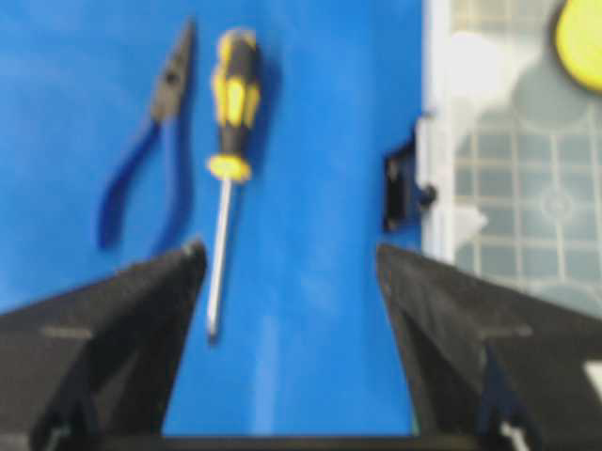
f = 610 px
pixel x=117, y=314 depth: 3.9 inches.
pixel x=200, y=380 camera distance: 13.5 inches.
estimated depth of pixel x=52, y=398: 3.0 inches.
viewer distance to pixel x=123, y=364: 4.0 inches.
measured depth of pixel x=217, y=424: 13.3 inches.
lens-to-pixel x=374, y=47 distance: 15.1 inches.
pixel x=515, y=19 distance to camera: 15.0 inches.
